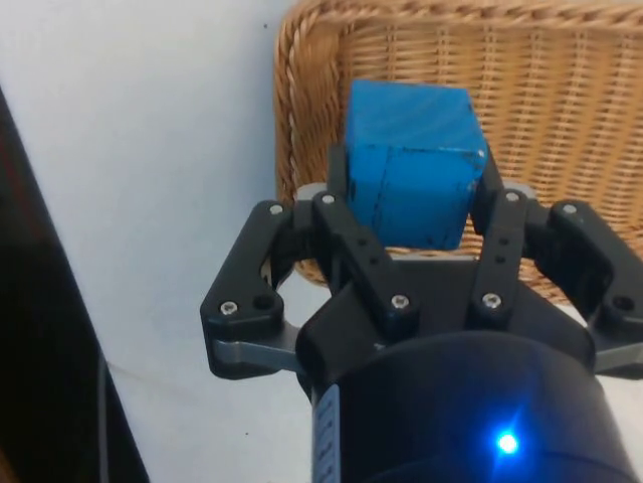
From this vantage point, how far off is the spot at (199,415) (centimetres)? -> 60.2
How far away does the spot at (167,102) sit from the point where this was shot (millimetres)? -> 397
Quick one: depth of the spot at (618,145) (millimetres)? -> 378
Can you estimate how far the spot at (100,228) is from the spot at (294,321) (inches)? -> 6.6
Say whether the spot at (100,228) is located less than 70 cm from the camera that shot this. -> yes
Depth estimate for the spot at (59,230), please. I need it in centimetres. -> 47.0
